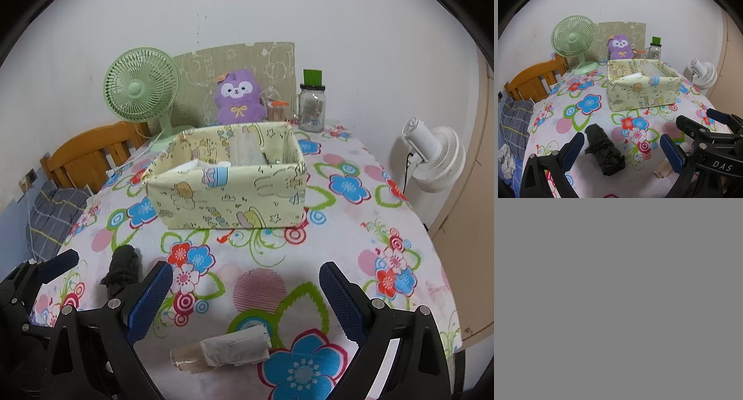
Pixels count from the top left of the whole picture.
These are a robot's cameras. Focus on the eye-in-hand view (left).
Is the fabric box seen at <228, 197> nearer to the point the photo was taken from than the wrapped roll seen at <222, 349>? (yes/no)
no
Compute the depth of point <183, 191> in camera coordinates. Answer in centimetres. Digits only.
21
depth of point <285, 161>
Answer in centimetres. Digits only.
29
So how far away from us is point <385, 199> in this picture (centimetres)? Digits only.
27
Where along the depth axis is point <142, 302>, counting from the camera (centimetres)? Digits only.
7
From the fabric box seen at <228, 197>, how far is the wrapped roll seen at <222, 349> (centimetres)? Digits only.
16
